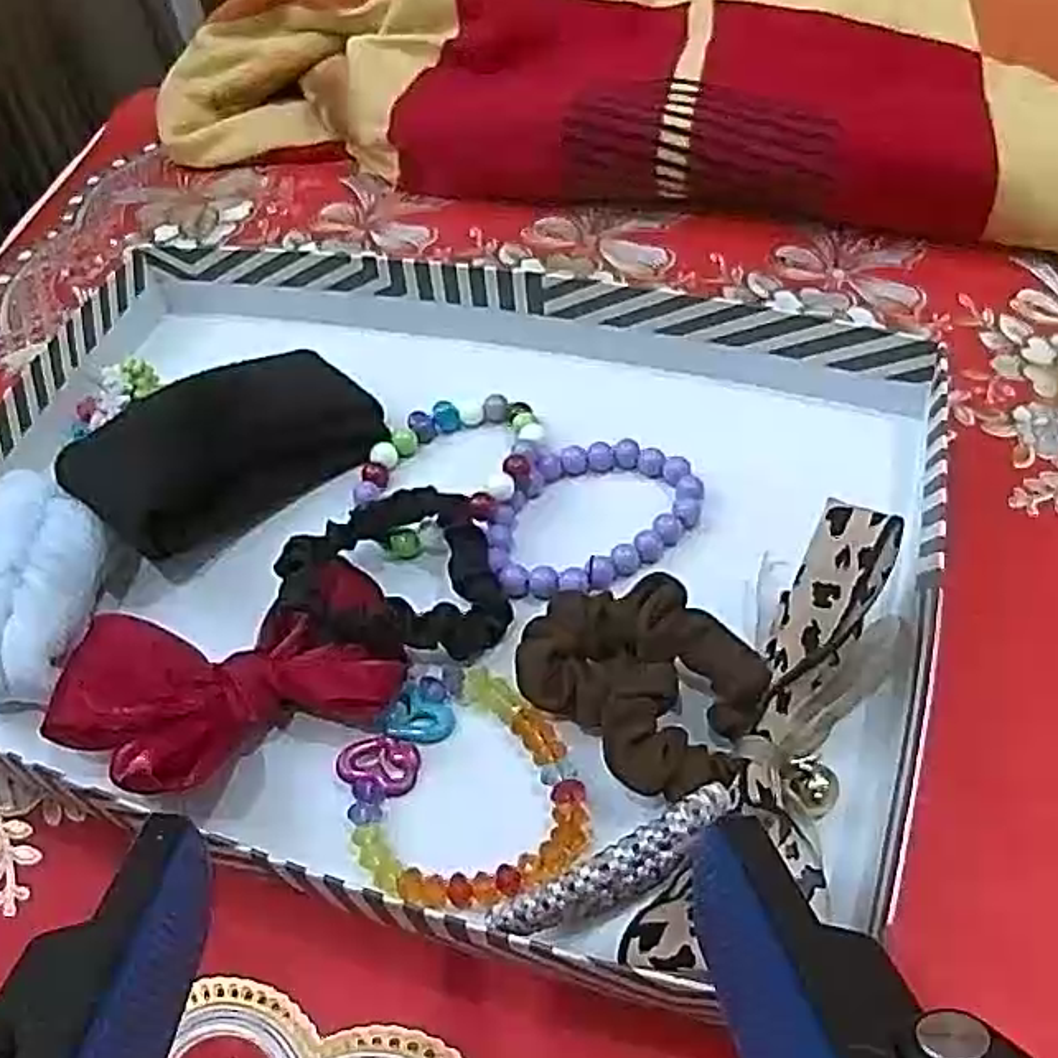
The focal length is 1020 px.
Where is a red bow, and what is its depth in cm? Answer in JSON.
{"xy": [139, 692], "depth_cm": 28.8}
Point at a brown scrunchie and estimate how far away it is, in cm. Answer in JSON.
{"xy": [595, 663], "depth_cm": 27.6}
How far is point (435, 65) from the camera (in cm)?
45.8
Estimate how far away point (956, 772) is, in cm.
25.6
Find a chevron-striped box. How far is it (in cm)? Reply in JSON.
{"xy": [788, 411], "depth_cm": 34.2}
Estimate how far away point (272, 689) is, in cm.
28.7
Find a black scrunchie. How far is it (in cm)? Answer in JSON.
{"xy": [394, 627], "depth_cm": 29.1}
